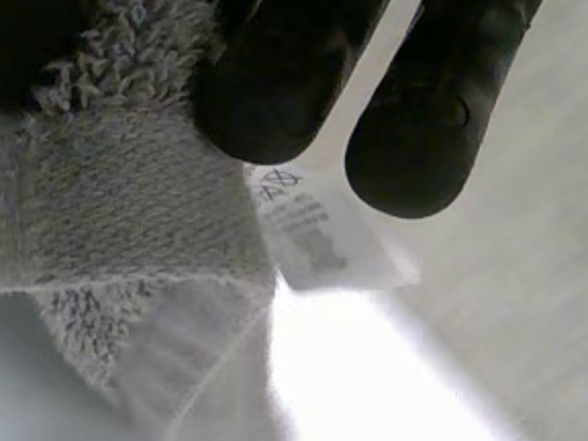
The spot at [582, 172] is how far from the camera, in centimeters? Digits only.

60.3

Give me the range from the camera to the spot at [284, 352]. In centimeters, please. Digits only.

50.7

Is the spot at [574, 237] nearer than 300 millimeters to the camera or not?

No

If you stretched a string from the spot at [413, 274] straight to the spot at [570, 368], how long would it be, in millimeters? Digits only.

128

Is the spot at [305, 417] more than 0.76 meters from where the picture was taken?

No

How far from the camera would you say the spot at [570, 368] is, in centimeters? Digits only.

62.3

